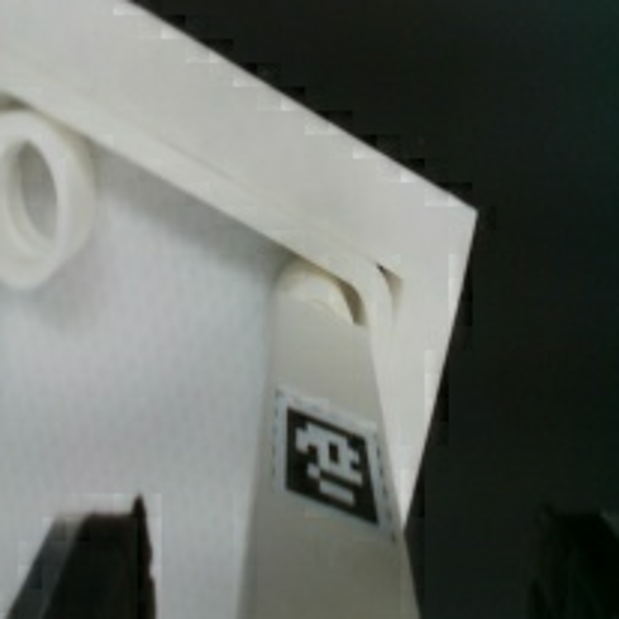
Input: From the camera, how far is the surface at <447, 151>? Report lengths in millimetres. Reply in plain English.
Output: Its depth is about 186 millimetres.
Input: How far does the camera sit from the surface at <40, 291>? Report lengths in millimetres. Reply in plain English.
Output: The depth is 182 millimetres.
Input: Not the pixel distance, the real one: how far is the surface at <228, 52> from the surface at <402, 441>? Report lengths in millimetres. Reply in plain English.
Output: Around 103 millimetres, point to point.
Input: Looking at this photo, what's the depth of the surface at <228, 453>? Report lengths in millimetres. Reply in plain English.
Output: The surface at <228, 453> sits about 196 millimetres away.
